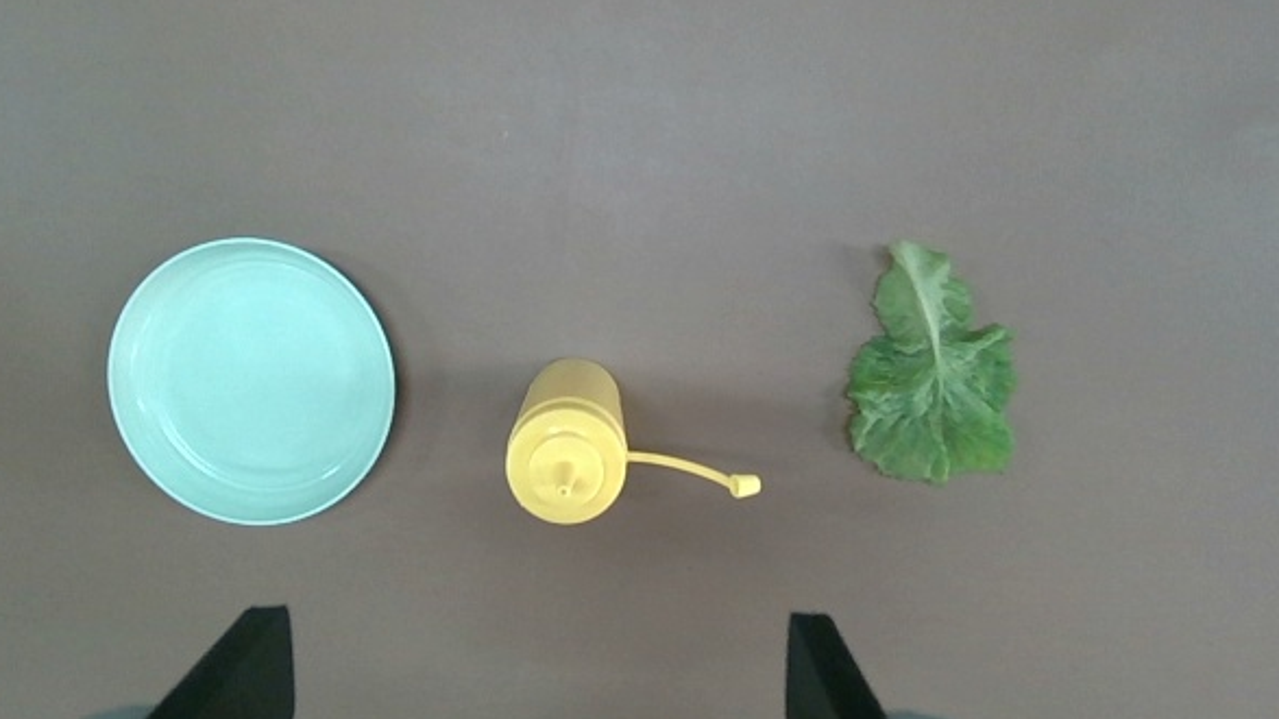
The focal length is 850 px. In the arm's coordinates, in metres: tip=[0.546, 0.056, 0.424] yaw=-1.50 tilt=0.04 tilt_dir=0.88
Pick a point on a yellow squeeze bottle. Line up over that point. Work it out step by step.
Yellow squeeze bottle: pixel (567, 447)
Spot straight below the gripper: (603, 359)
Error right in the image ~ -0.014 m
Error up in the image ~ -0.023 m
Image right, in the arm's axes = (cos(yaw), sin(yaw)) = (cos(-1.50), sin(-1.50)) = (0.071, -0.997)
Image up, in the arm's axes = (-sin(yaw), cos(yaw)) = (0.997, 0.071)
Move = error right * image right + error up * image up = -0.014 * (0.071, -0.997) + (-0.023) * (0.997, 0.071) = (-0.024, 0.012) m
Goal = tip + move = (0.546, 0.056) + (-0.024, 0.012) = (0.522, 0.068) m
Length of the move = sqrt((-0.024)**2 + 0.012**2) = 0.027 m
Lined up before the move (within 0.02 m)? 0.027 >= 0.02, so no
